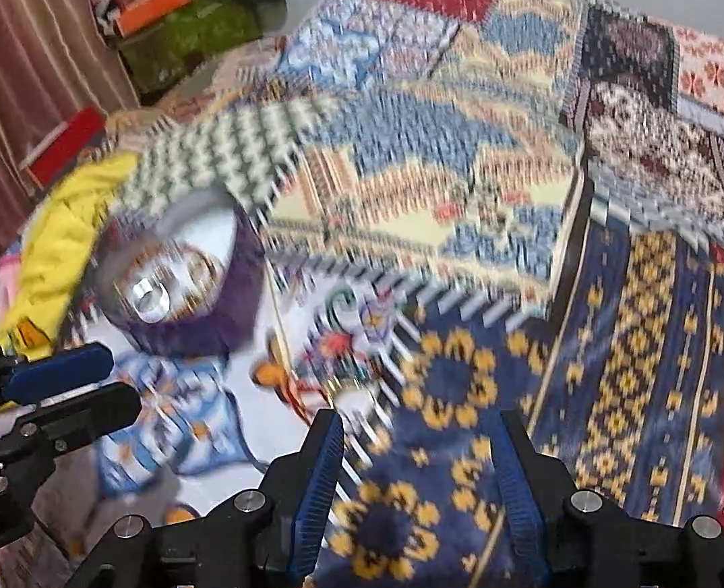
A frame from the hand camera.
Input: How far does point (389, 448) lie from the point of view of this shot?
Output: 168 mm
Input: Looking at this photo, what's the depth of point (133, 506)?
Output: 158 mm
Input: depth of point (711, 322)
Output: 140 mm
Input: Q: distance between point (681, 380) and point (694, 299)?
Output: 39 mm
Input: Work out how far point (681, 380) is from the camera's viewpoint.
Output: 137 mm
